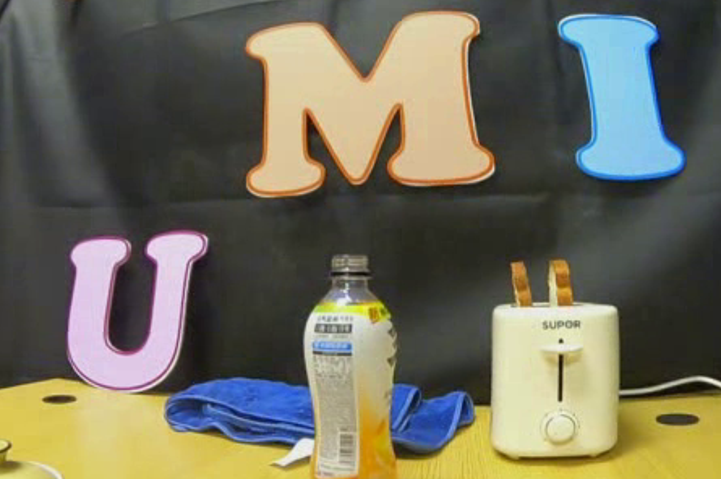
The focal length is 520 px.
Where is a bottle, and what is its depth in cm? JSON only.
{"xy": [347, 342], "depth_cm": 34.5}
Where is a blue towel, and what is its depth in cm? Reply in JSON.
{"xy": [253, 410], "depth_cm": 59.8}
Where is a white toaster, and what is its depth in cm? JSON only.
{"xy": [550, 337], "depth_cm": 46.9}
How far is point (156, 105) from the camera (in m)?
0.818
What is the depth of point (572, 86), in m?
0.700
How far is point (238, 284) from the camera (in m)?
0.800
